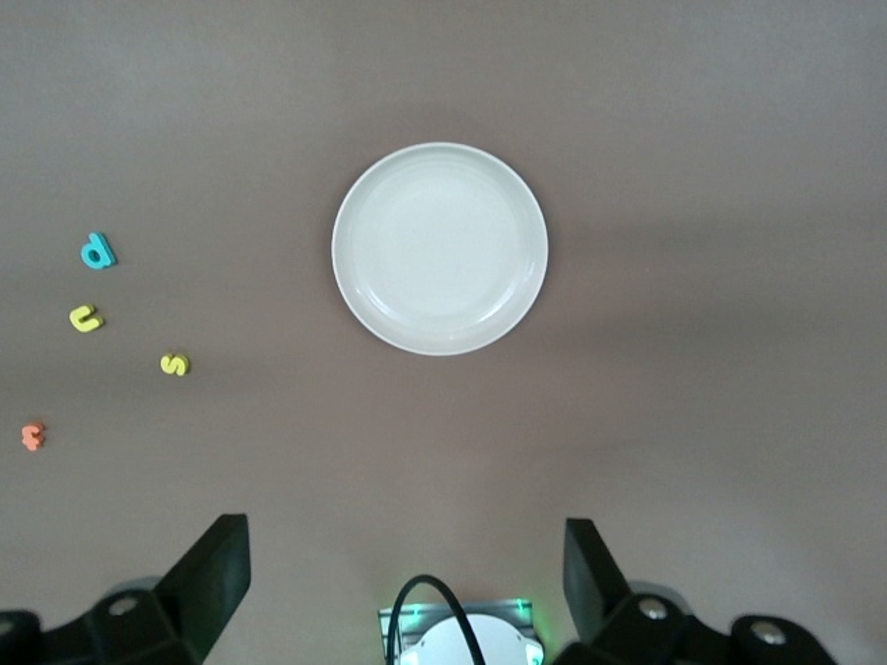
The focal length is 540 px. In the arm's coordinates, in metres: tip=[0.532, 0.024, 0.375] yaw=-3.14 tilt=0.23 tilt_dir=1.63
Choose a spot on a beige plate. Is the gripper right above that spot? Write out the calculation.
Beige plate: pixel (438, 248)
Where the gripper would land: (425, 266)
Gap right in the picture ≈ 0.013 m
Gap up in the picture ≈ 0.017 m
Picture right, in the arm's axes = (cos(yaw), sin(yaw)) = (cos(-3.14), sin(-3.14)) = (-1.000, -0.002)
Picture up, in the arm's axes = (-sin(yaw), cos(yaw)) = (0.002, -1.000)
Move = gap right × picture right + gap up × picture up = 0.013 × (-1.000, -0.002) + 0.017 × (0.002, -1.000) = (-0.013, -0.017) m
Goal = tip + move = (0.532, 0.024) + (-0.013, -0.017) = (0.519, 0.007) m
Length of the move = √((-0.013)² + (-0.017)²) = 0.021 m
Lined up (within 0.02 m)? 0.021 ≥ 0.02, so no
